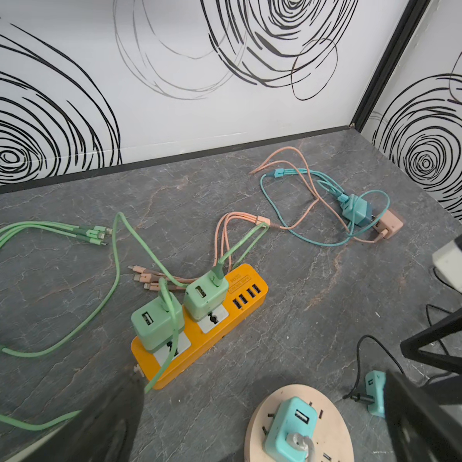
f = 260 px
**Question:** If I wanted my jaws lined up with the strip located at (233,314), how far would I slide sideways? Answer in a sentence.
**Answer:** The sideways correction needed to align the end effector with the strip located at (233,314) is 31 mm to the left.

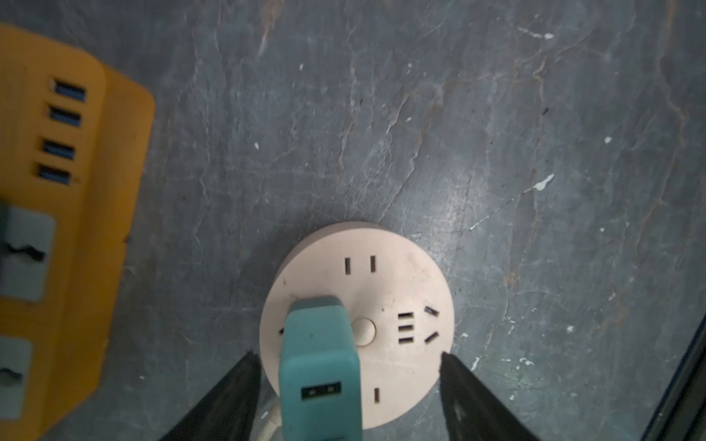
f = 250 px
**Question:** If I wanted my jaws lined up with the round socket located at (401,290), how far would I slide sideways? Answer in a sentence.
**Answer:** The sideways correction needed to align the end effector with the round socket located at (401,290) is 27 mm to the right.

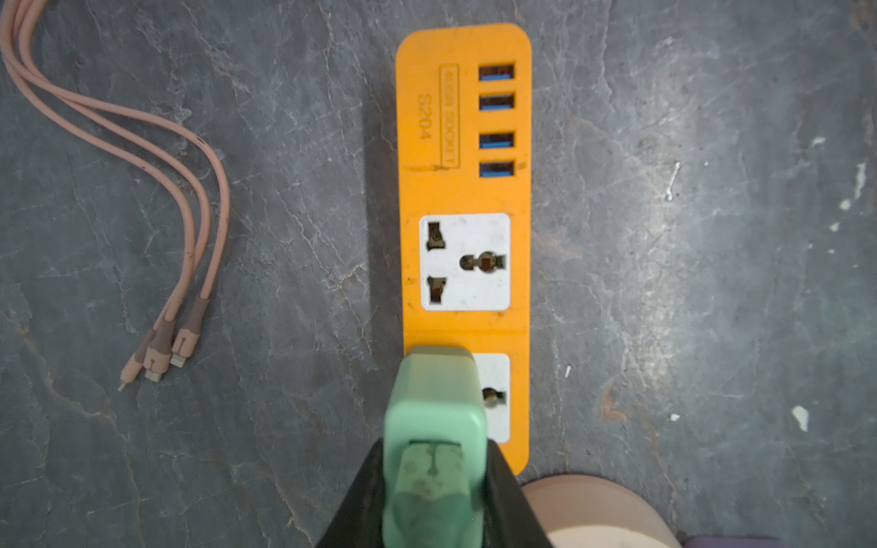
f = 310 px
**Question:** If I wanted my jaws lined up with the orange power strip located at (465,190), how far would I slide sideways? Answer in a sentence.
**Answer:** The sideways correction needed to align the end effector with the orange power strip located at (465,190) is 12 mm to the right.

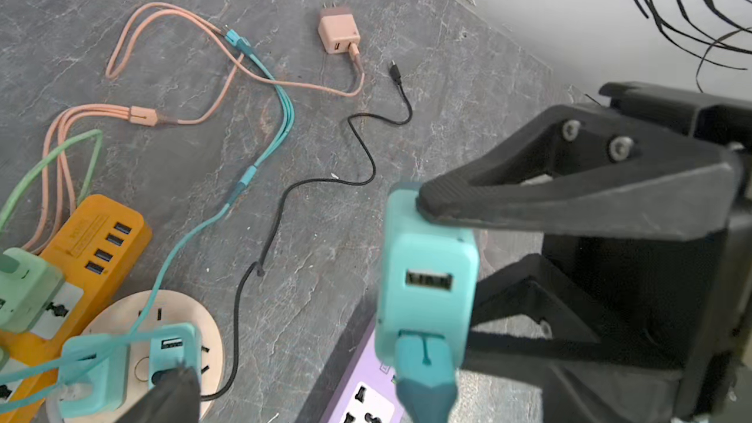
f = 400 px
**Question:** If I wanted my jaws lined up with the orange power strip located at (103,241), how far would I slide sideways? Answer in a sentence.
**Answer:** The sideways correction needed to align the end effector with the orange power strip located at (103,241) is 200 mm to the left.

